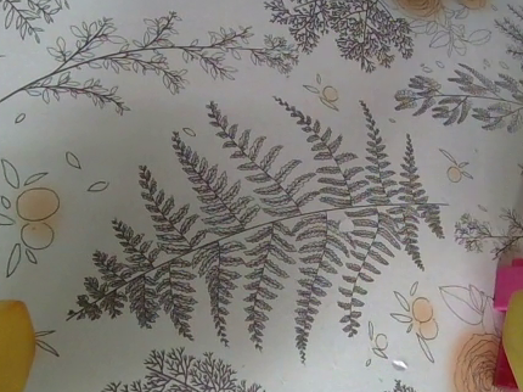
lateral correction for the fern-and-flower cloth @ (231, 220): Left
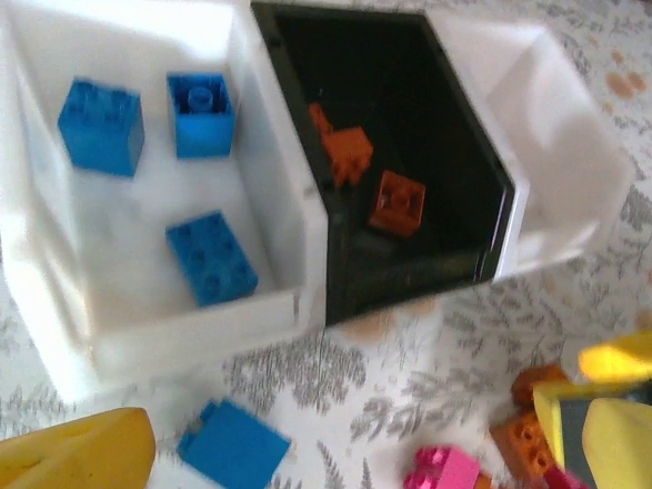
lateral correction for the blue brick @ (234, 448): Left
